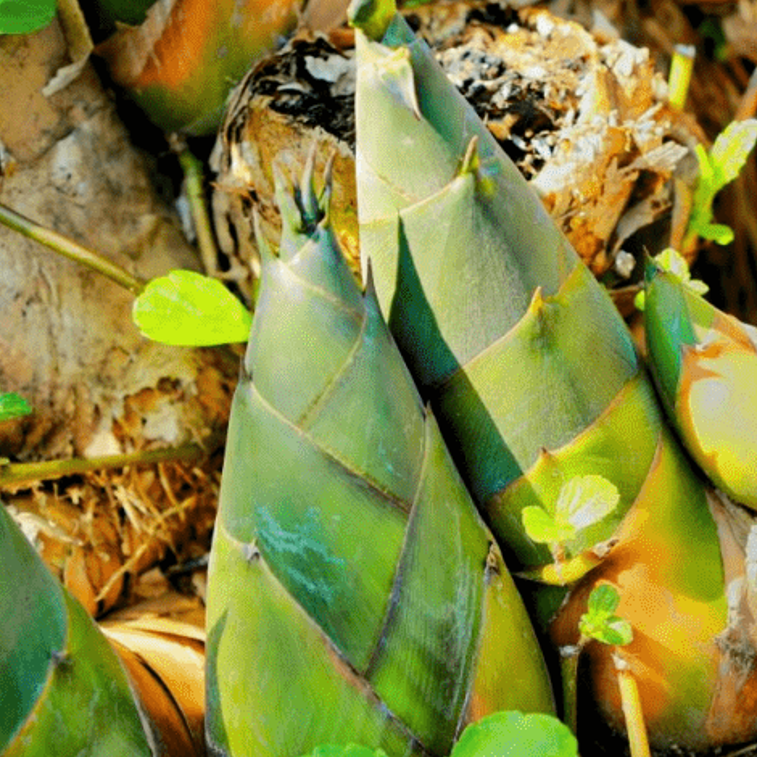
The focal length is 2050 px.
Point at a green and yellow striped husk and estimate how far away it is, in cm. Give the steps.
Pixel: (541, 388)
Edges: (355, 12), (725, 738)
Size in pixels = sqrt((725 - 355)**2 + (738 - 12)**2) = 815 px
Real size ~ 18.5 cm
Depth = focal length * real size / size in pixels = 2050 * 18.5 / 815 = 46.5 cm
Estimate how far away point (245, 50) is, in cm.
54.2
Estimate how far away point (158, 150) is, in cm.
57.1
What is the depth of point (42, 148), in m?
0.542
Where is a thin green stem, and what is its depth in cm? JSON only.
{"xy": [29, 466], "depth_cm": 52.6}
